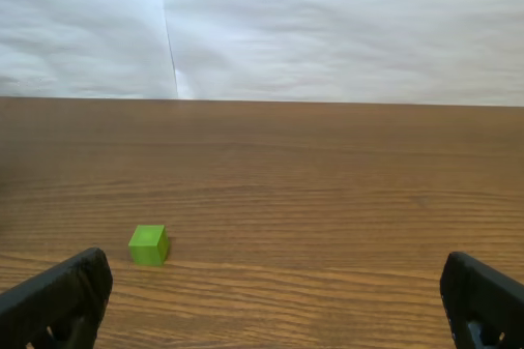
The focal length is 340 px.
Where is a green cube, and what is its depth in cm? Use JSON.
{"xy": [149, 241], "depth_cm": 31.0}
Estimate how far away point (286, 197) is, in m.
0.402
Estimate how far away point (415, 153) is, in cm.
48.0
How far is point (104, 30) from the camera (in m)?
0.588
